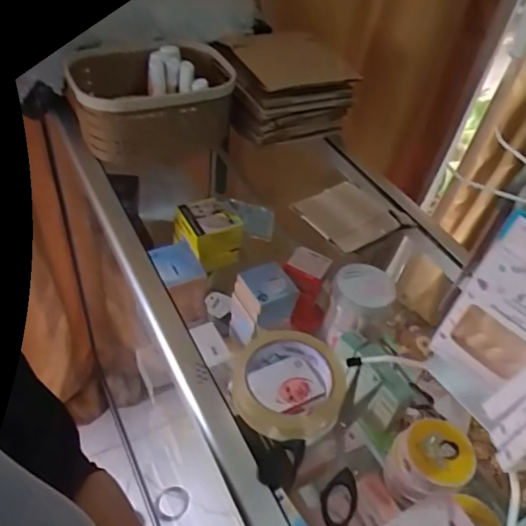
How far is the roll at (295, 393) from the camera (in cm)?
45.9
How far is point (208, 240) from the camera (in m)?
0.821
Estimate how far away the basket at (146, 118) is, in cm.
70.3
